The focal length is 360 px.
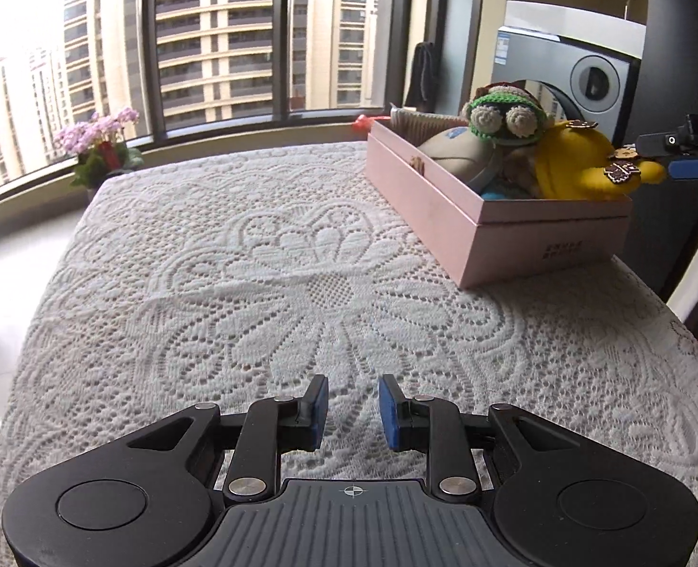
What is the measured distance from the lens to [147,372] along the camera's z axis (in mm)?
176

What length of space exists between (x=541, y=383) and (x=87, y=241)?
15.41 inches

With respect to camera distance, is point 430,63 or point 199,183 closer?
point 199,183

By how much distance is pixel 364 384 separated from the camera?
0.180 meters

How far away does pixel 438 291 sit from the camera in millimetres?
240

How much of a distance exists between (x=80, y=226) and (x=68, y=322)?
15.6 centimetres

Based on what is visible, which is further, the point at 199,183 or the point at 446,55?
the point at 446,55

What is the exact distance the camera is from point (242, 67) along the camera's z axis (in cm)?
156.1

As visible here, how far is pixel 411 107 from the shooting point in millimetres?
1801

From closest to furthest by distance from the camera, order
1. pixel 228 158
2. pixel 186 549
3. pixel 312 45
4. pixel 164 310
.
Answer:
pixel 186 549 → pixel 164 310 → pixel 228 158 → pixel 312 45

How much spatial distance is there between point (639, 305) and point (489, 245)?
171 millimetres

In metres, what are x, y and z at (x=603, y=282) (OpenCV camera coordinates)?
(0.225, -0.003, 0.258)

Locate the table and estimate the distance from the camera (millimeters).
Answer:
(256, 287), 233 millimeters

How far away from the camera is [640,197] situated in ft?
2.454

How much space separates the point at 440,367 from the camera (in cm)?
19.0

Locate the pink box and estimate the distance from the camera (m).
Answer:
(509, 220), 0.214 m

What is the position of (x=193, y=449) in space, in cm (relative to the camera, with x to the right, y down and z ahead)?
(-3.4, 3.6, 6.7)

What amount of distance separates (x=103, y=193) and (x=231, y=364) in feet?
1.088

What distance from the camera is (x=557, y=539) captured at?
0.037 m
